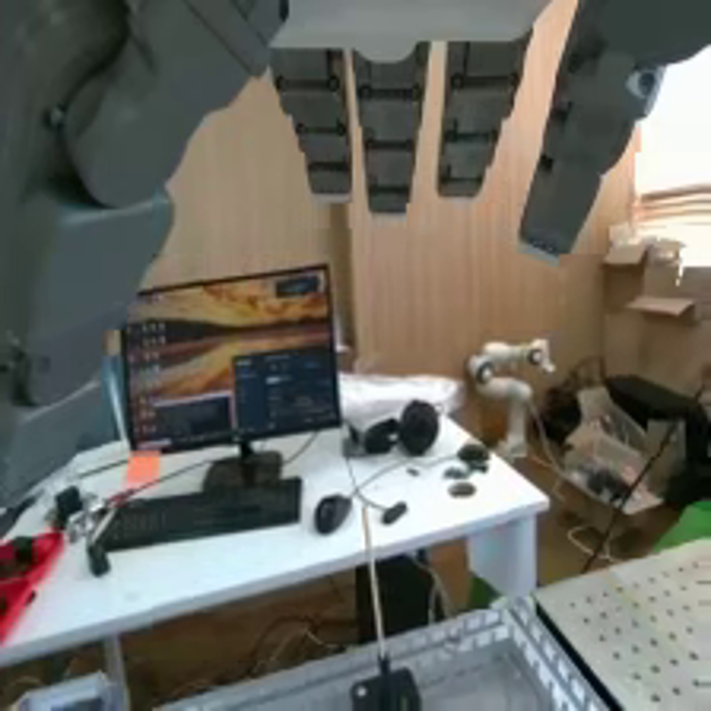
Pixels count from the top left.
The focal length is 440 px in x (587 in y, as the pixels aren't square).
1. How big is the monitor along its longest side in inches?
21 inches or so.
